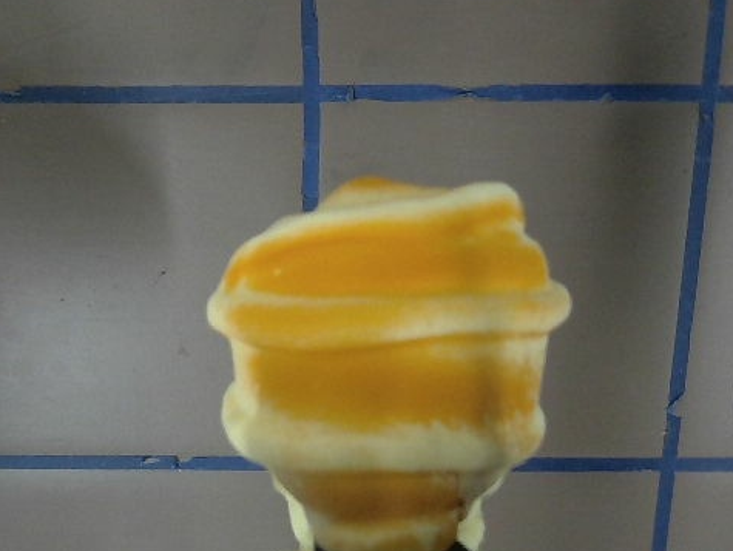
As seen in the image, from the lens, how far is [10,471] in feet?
1.531

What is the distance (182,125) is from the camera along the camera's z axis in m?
0.428

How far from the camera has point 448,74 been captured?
43.0cm

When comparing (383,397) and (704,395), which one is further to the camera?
(704,395)

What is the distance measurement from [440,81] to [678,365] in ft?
0.779

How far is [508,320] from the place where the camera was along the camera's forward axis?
0.426 feet

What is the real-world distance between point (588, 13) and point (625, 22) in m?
0.023

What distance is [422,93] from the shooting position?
0.432 metres

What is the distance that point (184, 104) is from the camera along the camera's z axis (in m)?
0.426

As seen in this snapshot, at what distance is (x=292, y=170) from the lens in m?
0.437

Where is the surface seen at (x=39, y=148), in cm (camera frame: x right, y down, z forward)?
(-19.9, -7.7, 42.6)

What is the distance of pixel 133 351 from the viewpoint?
45.4cm

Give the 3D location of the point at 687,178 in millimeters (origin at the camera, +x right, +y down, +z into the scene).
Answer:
(195, -59, 451)

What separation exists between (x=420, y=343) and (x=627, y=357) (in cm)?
38.3

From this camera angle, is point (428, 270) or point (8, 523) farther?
point (8, 523)

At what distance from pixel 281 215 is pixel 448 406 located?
12.91 inches

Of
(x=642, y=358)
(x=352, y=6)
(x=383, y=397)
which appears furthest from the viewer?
(x=642, y=358)

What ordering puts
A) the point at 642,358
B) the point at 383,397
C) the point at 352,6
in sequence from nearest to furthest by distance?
the point at 383,397, the point at 352,6, the point at 642,358

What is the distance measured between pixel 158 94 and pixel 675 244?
33.0 cm

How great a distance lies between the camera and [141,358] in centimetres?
45.6

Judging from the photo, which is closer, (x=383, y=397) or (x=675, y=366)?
(x=383, y=397)

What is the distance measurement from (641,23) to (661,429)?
0.256 meters

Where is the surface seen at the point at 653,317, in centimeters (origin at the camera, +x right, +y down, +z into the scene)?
(18.1, 2.6, 46.7)
